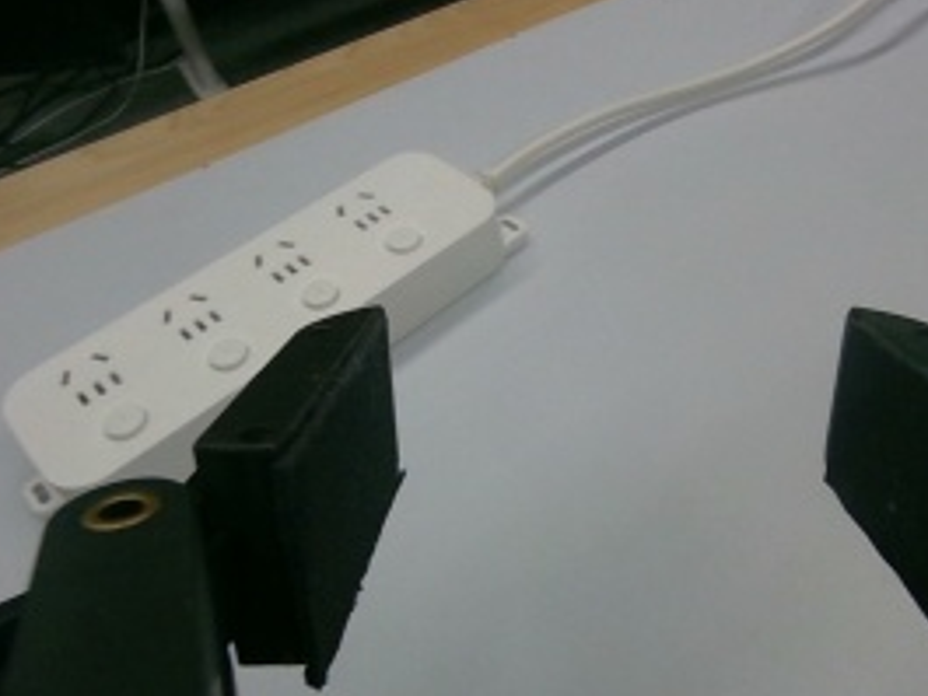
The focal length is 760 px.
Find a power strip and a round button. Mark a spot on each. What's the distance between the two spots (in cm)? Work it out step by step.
Power strip: at (404, 239), depth ≈ 31.3 cm
Round button: at (124, 421), depth ≈ 26.4 cm
Offset across the image ≈ 11.5 cm
Depth offset = 31.3 − 26.4 = 4.9 cm
Straight-line distance = √(offset across the image² + depth offset²) = √(11.5² + 4.9²) = 12.5 cm
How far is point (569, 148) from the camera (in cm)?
40.1
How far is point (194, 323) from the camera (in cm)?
29.2
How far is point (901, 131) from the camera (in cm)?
40.1
